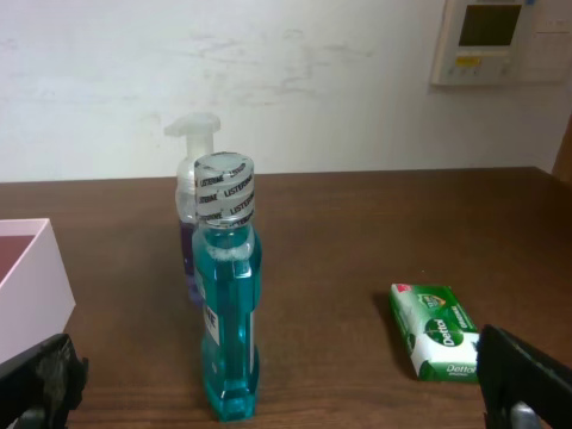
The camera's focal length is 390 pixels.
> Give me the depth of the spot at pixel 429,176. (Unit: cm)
66.1
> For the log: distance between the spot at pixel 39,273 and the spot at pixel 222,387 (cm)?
16.5
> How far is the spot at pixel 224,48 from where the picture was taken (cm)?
54.1
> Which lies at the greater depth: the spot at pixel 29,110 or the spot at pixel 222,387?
spot at pixel 29,110
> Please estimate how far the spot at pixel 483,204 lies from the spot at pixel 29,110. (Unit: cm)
67.3
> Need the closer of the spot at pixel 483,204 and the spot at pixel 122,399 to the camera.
spot at pixel 122,399
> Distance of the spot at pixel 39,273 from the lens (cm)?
28.2
